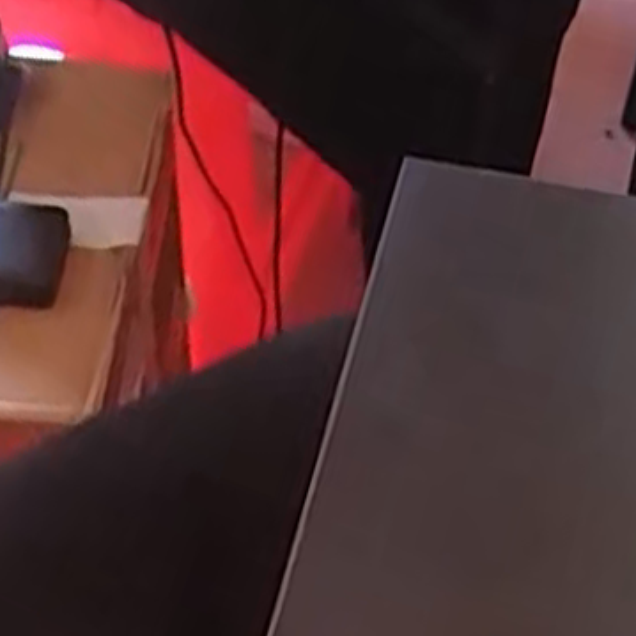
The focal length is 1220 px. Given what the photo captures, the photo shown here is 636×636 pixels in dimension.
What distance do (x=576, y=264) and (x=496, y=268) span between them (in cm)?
3.0

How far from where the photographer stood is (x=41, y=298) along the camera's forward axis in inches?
30.39

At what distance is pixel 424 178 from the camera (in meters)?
0.443

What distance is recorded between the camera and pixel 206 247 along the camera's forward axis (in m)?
1.060

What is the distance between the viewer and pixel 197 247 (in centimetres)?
105.7

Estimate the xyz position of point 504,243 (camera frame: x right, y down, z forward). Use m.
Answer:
(0.065, -0.026, 0.428)

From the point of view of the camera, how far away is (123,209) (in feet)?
2.575

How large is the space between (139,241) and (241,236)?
0.281m

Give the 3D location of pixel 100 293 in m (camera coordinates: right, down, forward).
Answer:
(-0.138, -0.015, 0.779)

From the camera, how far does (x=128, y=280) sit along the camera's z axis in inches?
30.93

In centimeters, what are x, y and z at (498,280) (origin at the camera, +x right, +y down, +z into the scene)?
(6.1, -1.2, 41.5)

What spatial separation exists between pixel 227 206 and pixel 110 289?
280 millimetres

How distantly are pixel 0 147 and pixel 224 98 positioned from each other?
0.200 m

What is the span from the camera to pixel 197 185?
1025mm

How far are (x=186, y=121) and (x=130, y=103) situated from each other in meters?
0.110

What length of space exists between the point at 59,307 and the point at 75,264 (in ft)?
0.098

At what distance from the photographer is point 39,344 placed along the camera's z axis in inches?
29.43

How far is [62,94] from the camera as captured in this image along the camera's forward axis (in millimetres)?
876
